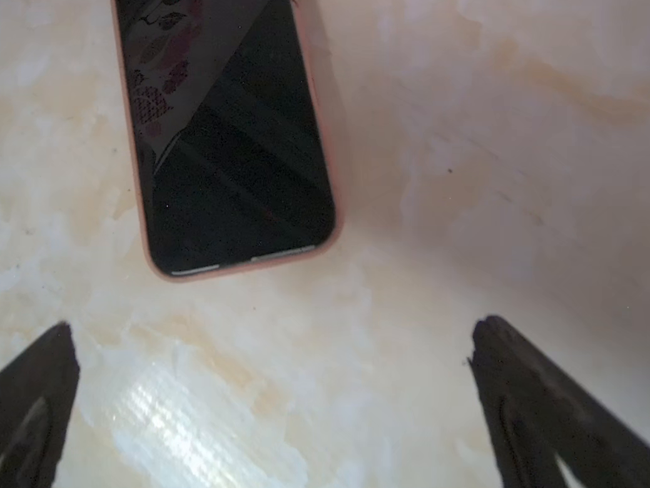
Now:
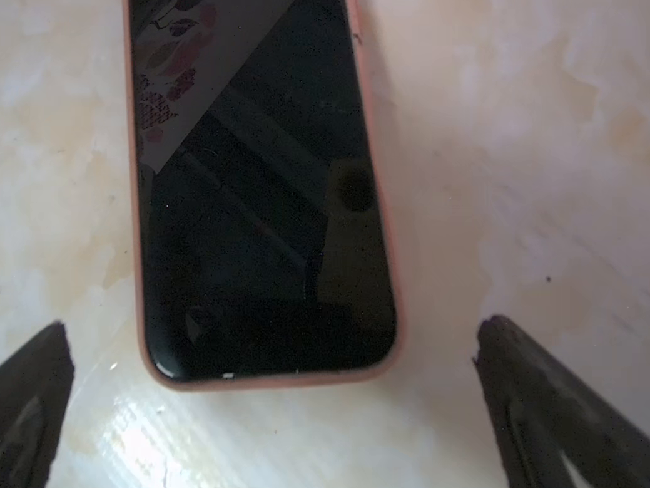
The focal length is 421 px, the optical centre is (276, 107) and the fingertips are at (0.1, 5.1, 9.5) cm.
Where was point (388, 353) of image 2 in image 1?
[331, 234]
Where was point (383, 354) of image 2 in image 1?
[327, 235]
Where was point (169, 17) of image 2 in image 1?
[157, 13]
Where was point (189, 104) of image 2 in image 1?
[185, 96]
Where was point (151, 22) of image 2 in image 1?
[140, 18]
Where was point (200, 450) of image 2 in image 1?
[198, 329]
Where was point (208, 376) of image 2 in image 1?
[199, 269]
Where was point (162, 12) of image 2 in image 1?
[150, 8]
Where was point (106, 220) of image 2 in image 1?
[111, 167]
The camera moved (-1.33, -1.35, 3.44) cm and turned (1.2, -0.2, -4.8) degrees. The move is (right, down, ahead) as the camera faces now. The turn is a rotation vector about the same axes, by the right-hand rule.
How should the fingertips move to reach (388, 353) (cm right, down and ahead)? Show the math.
Same point in image 1: (331, 234)
Lens distortion: small
Corrected for the turn = (331, 234) rotated by (-1.2, 0.2, 4.8) degrees = (322, 248)
Shift in y = 248 - 353 = -105 px
Pixels from centre = 248 - 107 = 141 px
Depth = (focal length * move down - pixels from centre * move ahead) / shift = (421 * (-1.35) - 141 * 3.44) / (-105) = (-568.35 - 485.04) / (-105) = -1053.39 / (-105) = 10.0 cm
Right of the camera ≈ 2.7 cm
Down from the camera ≈ 5.5 cm
From the fingertips = (right, down, depth) - fingertips = (2.7, 5.5, 10.0) - (0.1, 5.1, 9.5) = (2.6, 0.4, 0.5) cm
Is that point where the fingertips would close? maybe
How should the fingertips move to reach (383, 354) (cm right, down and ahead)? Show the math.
Same point in image 1: (327, 235)
Lens distortion: small
Corrected for the turn = (327, 235) rotated by (-1.2, 0.2, 4.8) degrees = (317, 249)
Shift in y = 249 - 354 = -105 px
Pixels from centre = 249 - 107 = 142 px
Depth = (focal length * move down - pixels from centre * move ahead) / shift = (421 * (-1.35) - 142 * 3.44) / (-105) = (-568.35 - 488.48) / (-105) = -1056.83 / (-105) = 10.1 cm
Right of the camera ≈ 2.6 cm
Down from the camera ≈ 5.5 cm
From the fingertips = (right, down, depth) - fingertips = (2.6, 5.5, 10.1) - (0.1, 5.1, 9.5) = (2.5, 0.4, 0.6) cm
Is that point where the fingertips would close? maybe
